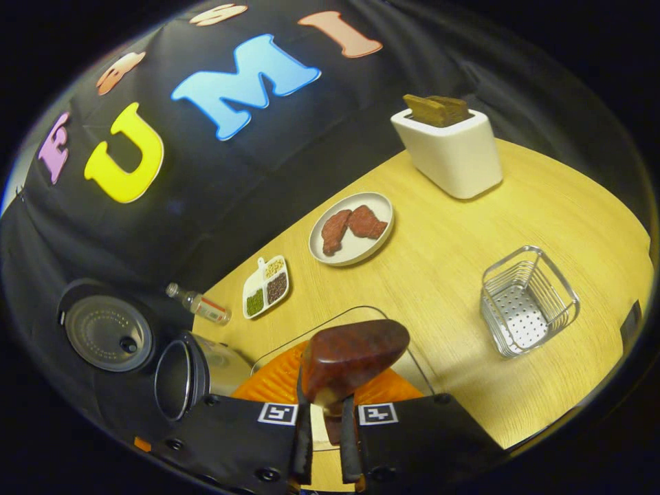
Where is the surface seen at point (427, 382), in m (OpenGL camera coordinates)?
(0.124, -0.190, -0.205)

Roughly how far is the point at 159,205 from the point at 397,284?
28.45 inches

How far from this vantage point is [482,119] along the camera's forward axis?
0.209 meters

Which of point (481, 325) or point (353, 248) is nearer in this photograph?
point (481, 325)

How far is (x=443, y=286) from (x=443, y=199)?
0.205m

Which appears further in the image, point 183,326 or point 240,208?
point 183,326

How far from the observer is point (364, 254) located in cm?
39.3

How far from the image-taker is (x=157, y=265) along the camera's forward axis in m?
0.661

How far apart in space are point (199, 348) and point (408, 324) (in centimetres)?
33.8

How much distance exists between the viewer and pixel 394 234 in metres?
0.405

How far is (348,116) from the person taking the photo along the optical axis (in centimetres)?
52.0

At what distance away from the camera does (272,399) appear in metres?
0.071

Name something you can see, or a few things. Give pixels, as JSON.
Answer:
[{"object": "wire chopstick holder", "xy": [527, 302]}]

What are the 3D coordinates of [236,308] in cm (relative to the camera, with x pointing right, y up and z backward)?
(-26.4, -19.5, -56.2)

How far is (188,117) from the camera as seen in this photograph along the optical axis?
0.414 metres

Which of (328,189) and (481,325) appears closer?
(481,325)

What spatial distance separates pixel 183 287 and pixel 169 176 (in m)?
0.510

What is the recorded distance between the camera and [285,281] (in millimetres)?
484
